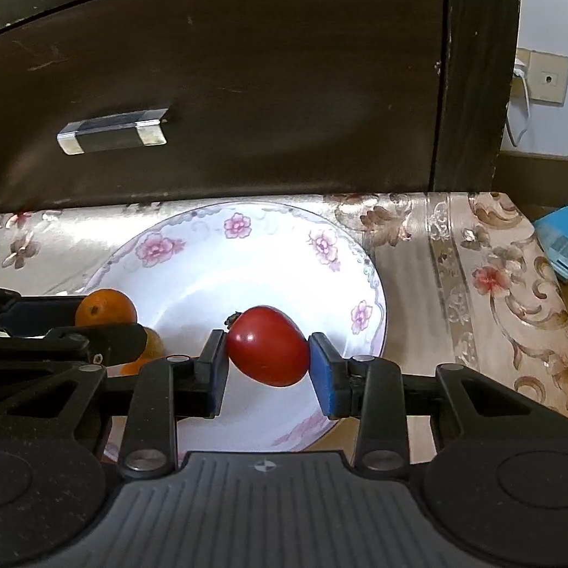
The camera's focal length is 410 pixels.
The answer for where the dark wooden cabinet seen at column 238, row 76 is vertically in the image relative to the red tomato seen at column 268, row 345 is up.
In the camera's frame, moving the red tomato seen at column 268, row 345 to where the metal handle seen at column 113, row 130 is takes 109 mm left, 114 mm up and 126 mm forward.
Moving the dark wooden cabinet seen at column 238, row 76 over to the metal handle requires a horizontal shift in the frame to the left.
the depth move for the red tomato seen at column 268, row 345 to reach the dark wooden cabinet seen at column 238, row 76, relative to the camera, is farther
